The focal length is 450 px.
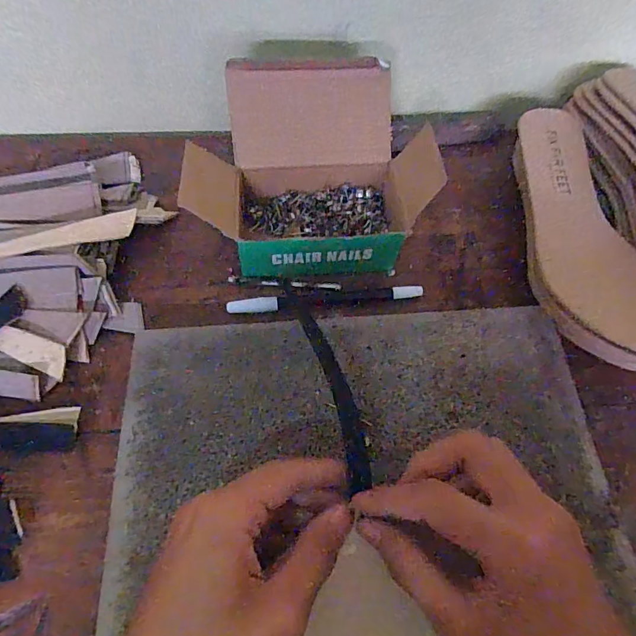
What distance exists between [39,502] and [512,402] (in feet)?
0.977

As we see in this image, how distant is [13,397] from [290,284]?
193 millimetres

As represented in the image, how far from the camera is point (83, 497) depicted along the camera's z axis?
272 mm

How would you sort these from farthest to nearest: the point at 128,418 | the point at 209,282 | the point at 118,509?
the point at 209,282 > the point at 128,418 > the point at 118,509

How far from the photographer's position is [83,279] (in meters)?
0.308

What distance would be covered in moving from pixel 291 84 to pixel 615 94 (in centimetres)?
25.3

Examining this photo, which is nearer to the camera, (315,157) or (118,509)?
(118,509)

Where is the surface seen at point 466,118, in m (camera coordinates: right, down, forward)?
(0.138, -0.186, 0.415)

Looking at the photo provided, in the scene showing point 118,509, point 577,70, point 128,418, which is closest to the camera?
point 118,509

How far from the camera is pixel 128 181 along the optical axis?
0.378m

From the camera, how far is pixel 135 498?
254mm

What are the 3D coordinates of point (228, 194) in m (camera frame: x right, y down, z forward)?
(-0.063, -0.087, 0.313)

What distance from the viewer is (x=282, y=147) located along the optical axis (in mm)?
341

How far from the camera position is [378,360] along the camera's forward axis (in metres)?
0.302

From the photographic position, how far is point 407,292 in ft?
1.105

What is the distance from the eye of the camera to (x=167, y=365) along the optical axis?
0.972 ft

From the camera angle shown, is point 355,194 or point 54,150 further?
point 54,150

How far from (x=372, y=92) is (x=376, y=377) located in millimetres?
206

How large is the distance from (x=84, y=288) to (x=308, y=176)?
185 mm

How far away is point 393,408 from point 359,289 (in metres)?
0.093

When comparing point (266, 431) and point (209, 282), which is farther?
point (209, 282)

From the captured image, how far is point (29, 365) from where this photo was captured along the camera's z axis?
0.288 meters

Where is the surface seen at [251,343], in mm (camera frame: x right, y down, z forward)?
(-46, 17, 307)
